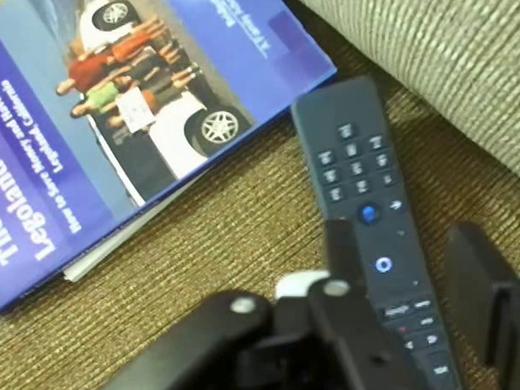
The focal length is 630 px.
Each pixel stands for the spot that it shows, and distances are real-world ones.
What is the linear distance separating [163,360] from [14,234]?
0.262 m

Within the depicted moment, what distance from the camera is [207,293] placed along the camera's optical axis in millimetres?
335

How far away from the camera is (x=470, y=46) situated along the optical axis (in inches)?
9.83

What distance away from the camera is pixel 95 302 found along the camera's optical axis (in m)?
0.341

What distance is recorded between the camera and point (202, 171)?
34.2cm

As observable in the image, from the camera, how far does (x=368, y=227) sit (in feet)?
1.048

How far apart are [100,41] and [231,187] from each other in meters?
0.112

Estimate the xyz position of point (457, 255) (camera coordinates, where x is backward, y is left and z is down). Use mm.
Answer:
(-159, -51, 16)

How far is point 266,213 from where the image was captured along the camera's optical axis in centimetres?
34.0

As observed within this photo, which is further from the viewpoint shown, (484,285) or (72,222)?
(72,222)

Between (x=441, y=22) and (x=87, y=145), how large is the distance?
0.197 meters

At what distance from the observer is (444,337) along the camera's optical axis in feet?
1.004

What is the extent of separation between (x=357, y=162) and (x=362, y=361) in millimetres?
237

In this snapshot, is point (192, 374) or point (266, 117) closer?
point (192, 374)

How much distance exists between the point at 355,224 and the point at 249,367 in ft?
0.698

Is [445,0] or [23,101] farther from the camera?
[23,101]

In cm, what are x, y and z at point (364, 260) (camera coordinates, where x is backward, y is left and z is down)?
(-31.8, -5.3, 3.4)

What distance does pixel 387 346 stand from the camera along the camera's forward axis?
3.91 inches

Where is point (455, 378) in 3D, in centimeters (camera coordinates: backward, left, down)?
(-30.3, -9.5, 9.0)

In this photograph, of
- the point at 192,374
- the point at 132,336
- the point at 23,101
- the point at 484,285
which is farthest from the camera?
the point at 23,101

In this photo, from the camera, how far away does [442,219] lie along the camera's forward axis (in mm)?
335

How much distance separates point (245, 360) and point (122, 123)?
255mm

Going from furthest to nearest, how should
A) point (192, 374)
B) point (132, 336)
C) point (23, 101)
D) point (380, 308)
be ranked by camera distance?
point (23, 101)
point (132, 336)
point (380, 308)
point (192, 374)
